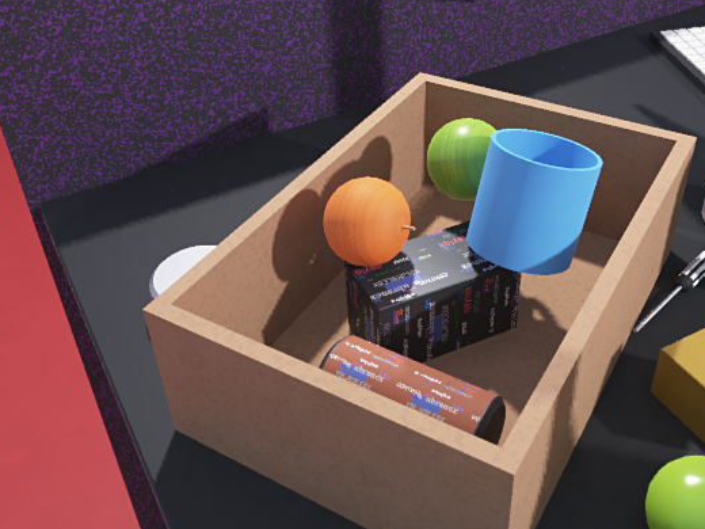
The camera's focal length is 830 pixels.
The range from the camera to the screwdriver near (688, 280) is 27.5 inches.
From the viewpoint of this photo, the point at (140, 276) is 30.0 inches away.
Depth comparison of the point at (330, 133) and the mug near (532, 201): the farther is the point at (330, 133).
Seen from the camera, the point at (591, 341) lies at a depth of 20.4 inches.
